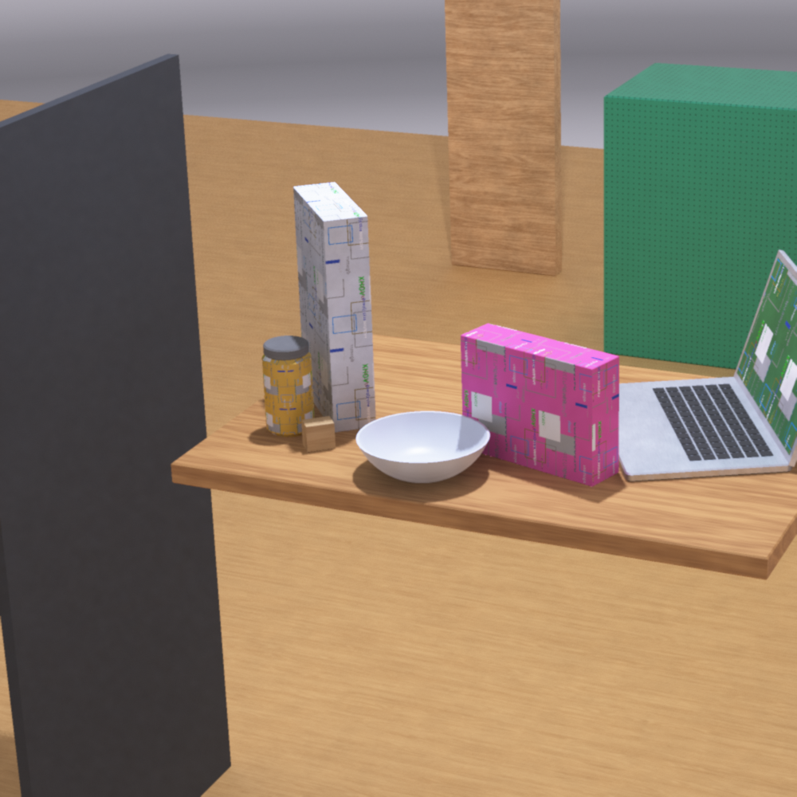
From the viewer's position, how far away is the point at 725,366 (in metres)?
5.467

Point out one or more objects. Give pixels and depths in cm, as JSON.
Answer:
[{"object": "laptop", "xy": [722, 409], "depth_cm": 290.0}, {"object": "bowl", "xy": [423, 445], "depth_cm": 281.6}]

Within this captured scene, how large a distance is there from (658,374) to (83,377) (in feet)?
2.796

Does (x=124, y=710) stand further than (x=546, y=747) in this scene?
No

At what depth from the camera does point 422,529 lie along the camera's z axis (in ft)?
15.145

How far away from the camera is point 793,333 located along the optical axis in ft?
9.222

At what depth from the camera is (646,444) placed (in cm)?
279.3

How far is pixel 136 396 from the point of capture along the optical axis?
327.1 centimetres

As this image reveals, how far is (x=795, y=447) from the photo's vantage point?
2.708 m

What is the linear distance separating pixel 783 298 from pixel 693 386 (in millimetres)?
191

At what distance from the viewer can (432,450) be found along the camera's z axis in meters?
2.810

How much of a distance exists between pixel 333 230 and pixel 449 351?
1.480ft

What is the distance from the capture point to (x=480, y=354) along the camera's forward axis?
276.0 cm

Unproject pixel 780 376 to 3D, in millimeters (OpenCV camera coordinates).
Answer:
(514, -29, 2821)

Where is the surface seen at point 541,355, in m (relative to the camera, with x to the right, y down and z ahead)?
(0.184, -0.055, 2.690)

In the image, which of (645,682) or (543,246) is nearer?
(645,682)

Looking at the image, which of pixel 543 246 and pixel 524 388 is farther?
pixel 543 246

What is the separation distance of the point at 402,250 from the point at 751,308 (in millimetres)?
1470
